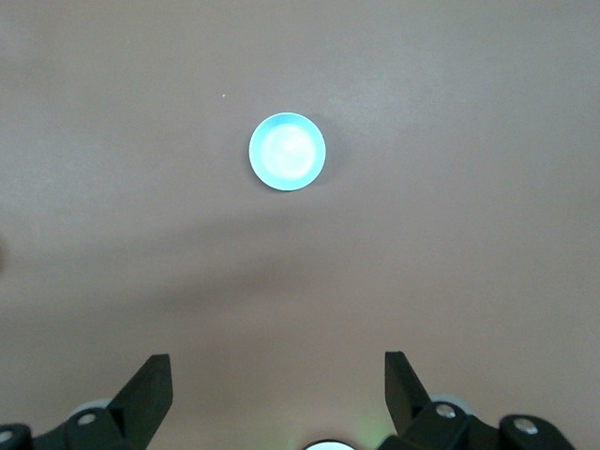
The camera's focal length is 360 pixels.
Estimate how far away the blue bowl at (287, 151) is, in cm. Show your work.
Physical size: about 12.4 cm
Opposite edges: (287, 112), (287, 190)
Size in the image = 190 - 112 = 78 px
Depth = focal length * physical size / size in the image = 360 * 12.4 / 78 = 57.2 cm
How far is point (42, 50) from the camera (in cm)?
58.1
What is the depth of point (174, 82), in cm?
58.9
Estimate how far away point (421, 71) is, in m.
0.582
